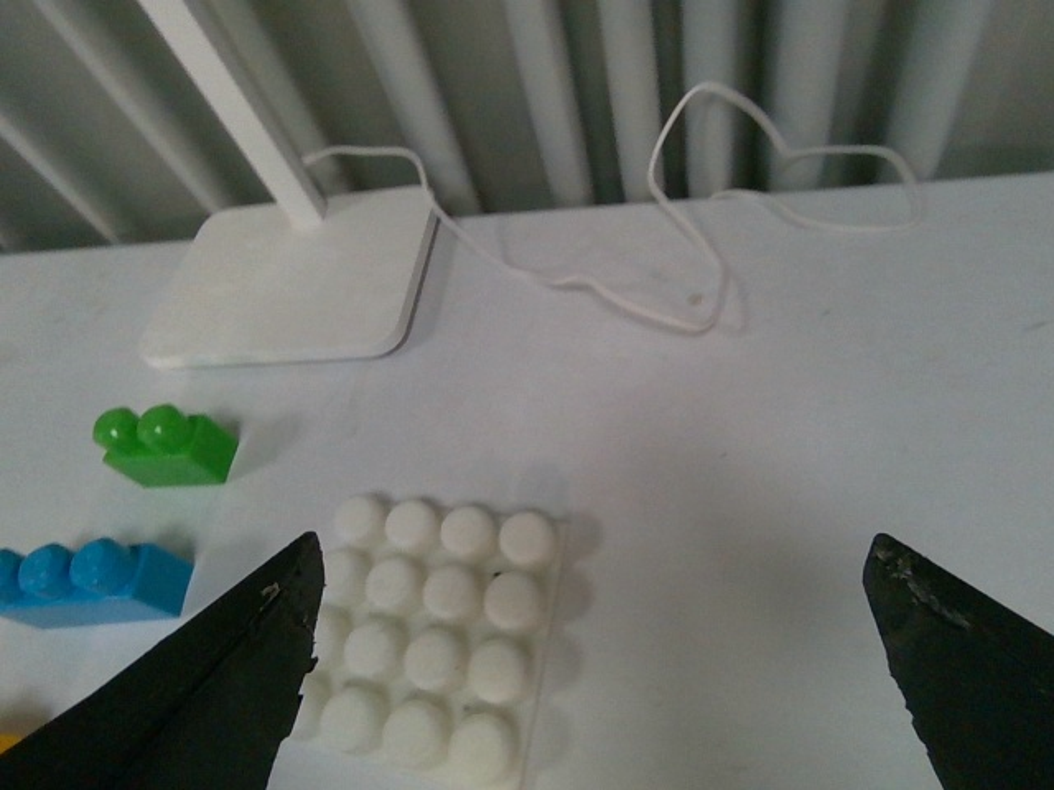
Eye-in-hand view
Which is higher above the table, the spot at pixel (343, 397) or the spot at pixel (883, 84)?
The spot at pixel (883, 84)
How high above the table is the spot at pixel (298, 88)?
9.6cm
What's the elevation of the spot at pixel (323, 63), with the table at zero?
10.2cm
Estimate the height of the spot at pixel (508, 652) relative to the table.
2.2cm
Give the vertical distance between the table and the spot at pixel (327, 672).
1.8cm
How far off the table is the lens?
31.8cm
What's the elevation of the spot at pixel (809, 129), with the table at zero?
3.8cm
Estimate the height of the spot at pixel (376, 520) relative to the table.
2.1cm
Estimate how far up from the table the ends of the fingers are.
22.3cm
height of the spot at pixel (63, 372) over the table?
0.0cm
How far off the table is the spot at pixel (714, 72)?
8.3cm
